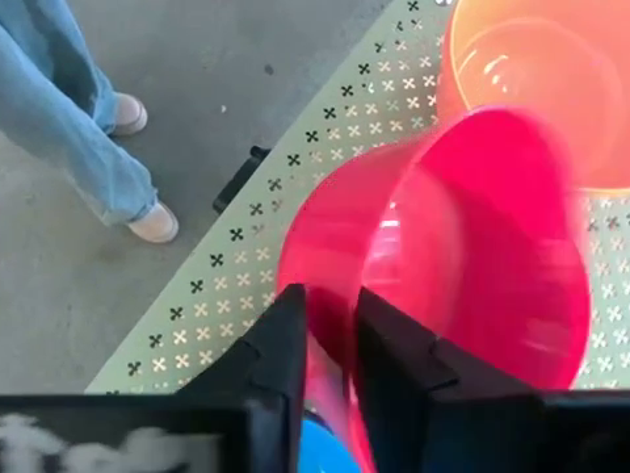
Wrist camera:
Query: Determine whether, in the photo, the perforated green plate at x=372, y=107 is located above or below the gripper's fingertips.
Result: Above.
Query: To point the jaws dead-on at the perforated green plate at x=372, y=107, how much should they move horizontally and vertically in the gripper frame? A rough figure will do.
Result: Right by 3 cm, up by 4 cm.
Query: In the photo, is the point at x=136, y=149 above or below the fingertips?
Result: Above.
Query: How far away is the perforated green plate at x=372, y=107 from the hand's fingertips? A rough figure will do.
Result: 15 cm.
